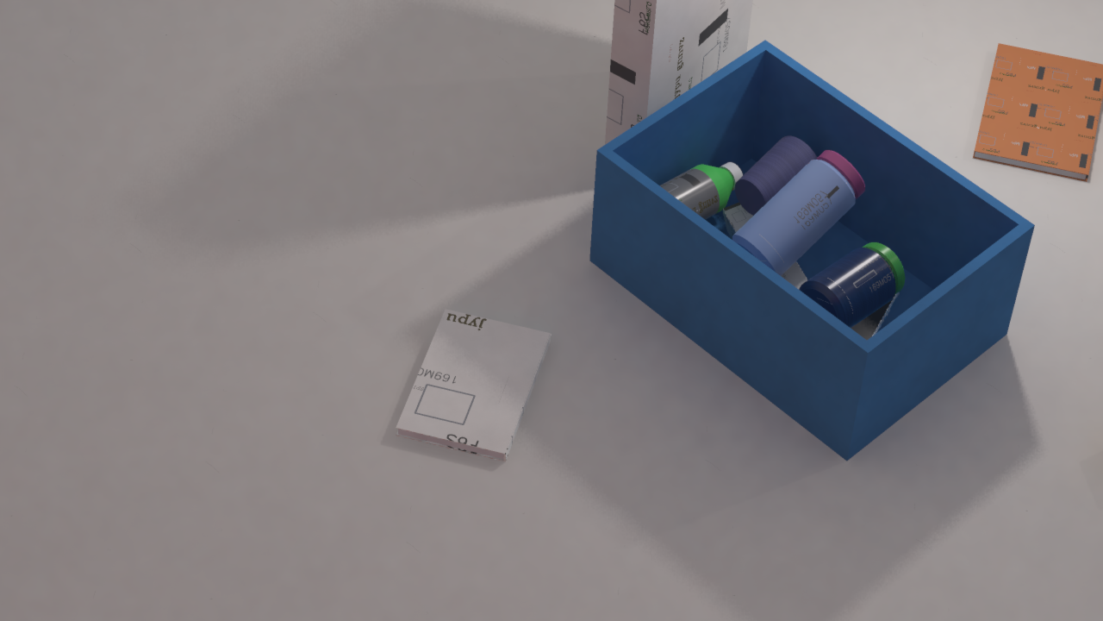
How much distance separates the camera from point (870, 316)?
2.682m

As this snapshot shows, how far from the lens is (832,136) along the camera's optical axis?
8.910 ft

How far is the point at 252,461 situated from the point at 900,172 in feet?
2.470

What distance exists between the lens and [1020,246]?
8.414ft

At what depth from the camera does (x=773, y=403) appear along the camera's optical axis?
260.8 centimetres

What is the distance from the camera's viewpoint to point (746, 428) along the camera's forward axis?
2586 millimetres

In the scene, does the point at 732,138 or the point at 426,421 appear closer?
the point at 426,421

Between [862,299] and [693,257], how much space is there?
0.181 meters

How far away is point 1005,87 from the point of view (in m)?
2.931

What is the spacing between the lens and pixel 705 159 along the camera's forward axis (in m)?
2.770

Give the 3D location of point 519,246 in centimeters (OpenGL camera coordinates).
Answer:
(-3.6, 7.1, -274.9)

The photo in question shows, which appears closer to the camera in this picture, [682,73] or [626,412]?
[626,412]

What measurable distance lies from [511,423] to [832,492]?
336 millimetres

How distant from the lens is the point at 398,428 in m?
2.554

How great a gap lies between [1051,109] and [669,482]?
725 mm

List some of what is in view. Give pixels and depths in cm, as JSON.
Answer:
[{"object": "cup", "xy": [772, 172], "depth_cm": 268.1}, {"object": "book", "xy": [474, 385], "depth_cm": 259.6}]

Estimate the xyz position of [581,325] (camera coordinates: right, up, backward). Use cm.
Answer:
(3.2, -1.6, -267.4)
